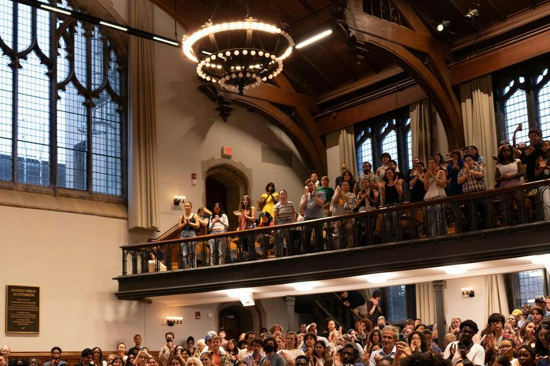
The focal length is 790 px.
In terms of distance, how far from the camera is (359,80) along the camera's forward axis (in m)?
18.9

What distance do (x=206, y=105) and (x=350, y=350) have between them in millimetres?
11712

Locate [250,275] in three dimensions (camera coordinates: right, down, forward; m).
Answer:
(-0.48, 1.80, 15.16)

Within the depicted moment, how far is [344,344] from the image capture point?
9439mm

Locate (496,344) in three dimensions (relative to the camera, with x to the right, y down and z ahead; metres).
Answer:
(2.44, 1.78, 8.62)

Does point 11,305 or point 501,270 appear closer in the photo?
point 501,270

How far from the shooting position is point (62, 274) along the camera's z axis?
16.2m

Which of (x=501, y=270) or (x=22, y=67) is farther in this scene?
(x=22, y=67)

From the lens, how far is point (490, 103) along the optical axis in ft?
53.1

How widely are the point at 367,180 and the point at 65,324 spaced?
687cm

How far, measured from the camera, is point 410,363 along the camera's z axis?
408 centimetres

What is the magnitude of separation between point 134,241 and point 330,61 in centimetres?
627

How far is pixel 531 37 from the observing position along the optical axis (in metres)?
15.6

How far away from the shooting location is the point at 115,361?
37.8 feet

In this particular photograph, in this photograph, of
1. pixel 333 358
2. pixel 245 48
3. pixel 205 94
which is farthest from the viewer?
pixel 205 94

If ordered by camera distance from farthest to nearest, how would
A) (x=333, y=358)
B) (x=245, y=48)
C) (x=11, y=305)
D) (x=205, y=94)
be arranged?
(x=205, y=94) → (x=11, y=305) → (x=245, y=48) → (x=333, y=358)

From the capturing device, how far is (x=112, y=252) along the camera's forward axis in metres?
17.1

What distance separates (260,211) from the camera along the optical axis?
17019 mm

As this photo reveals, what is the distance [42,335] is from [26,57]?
5930 millimetres

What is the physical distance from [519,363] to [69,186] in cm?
1242

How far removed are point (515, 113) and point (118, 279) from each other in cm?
890

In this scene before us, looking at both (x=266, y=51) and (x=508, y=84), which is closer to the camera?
(x=266, y=51)

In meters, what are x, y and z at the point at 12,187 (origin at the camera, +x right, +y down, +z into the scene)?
(-5.38, 0.11, 16.16)
